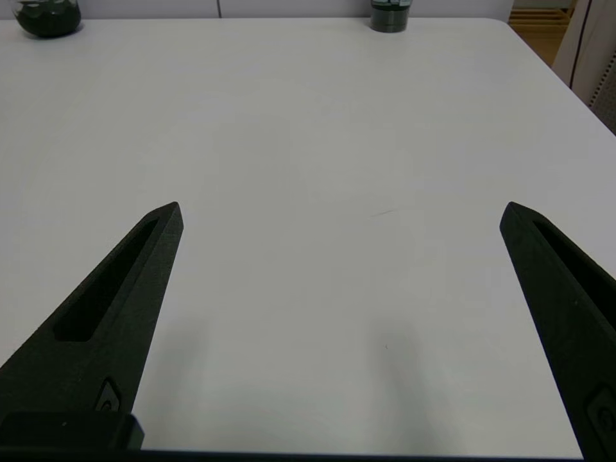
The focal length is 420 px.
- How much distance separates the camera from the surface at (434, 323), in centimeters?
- 22.5 centimeters
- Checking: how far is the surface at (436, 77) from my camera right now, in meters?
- 0.436 meters
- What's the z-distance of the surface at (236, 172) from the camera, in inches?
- 12.4 inches
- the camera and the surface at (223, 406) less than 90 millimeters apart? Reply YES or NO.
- NO
